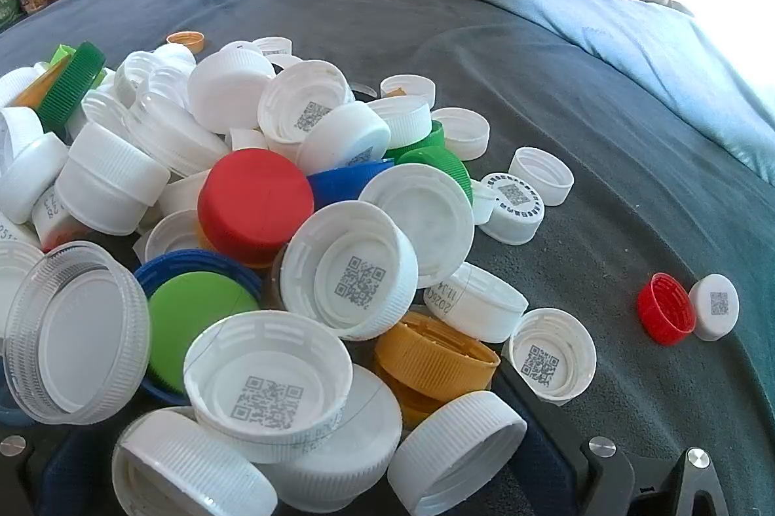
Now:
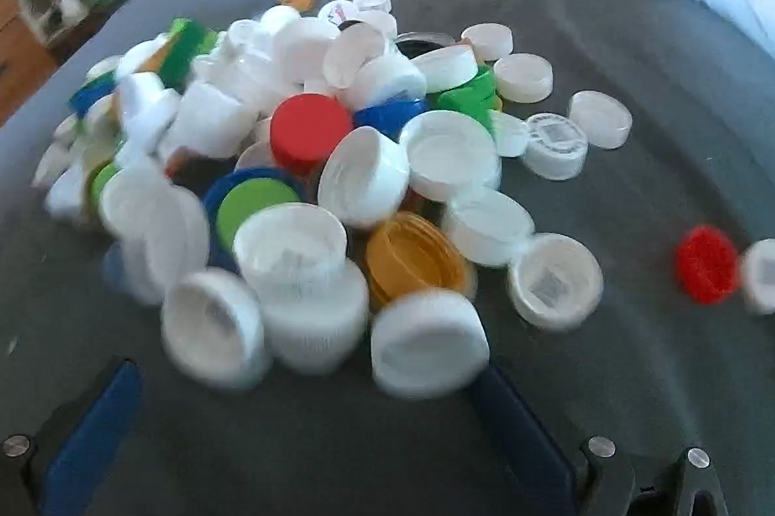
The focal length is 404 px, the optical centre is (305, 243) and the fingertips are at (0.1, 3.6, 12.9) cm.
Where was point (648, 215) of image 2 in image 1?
[601, 269]
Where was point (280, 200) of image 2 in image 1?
[236, 306]
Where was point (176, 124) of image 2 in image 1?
[60, 183]
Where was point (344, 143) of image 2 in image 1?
[315, 219]
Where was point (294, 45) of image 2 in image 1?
[219, 83]
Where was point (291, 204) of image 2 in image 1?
[255, 314]
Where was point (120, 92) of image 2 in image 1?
out of view
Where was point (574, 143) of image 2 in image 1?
[534, 205]
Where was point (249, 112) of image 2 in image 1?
[160, 170]
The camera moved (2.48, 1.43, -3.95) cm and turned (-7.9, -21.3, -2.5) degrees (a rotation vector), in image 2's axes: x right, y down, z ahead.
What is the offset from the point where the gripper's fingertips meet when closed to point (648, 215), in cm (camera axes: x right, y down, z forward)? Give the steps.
Match in image 1: (601, 269)
Lens distortion: large, but it mostly cancels out here
Corrected for the turn = (601, 269) rotated by (7.9, 21.3, 2.5) degrees = (937, 235)
Parallax in x = 937 − 648 = 289 px
Pixels from centre = 937 − 305 = 632 px
Depth = (focal length × move right − pixels from centre × move ahead) / parallax = (404 × 2.48 − 632 × (-3.95)) / 289 = (1001.92 − (-2496.4)) / 289 = 3498.32 / 289 = 12.1 cm
Right of the camera ≈ 14.1 cm
Down from the camera ≈ -1.2 cm
From the fingertips = (right, down, depth) − fingertips = (14.1, -1.2, 12.1) − (0.1, 3.6, 12.9) = (14.0, -4.8, -0.8) cm
Between the fingers? no
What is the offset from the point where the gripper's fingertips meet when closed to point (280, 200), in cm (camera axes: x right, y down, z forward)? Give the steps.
Match in image 1: (236, 306)
Lens distortion: small
Corrected for the turn = (236, 306) rotated by (7.9, 21.3, 2.5) degrees = (387, 250)
Parallax in x = 387 − 280 = 107 px
Pixels from centre = 387 − 305 = 82 px
Depth = (focal length × move right − pixels from centre × move ahead) / parallax = (404 × 2.48 − 82 × (-3.95)) / 107 = (1001.92 − (-323.9)) / 107 = 1325.82 / 107 = 12.4 cm
Right of the camera = (x − centre x) × depth / focal length = (280 − 305) × 12.4 / 404 = -0.8 cm
Down from the camera = (y − centre y) × depth / focal length = (200 − 243) × 12.4 / 404 = -1.3 cm
From the fingertips = (right, down, depth) − fingertips = (-0.8, -1.3, 12.4) − (0.1, 3.6, 12.9) = (-0.9, -4.9, -0.5) cm
Between the fingers? no
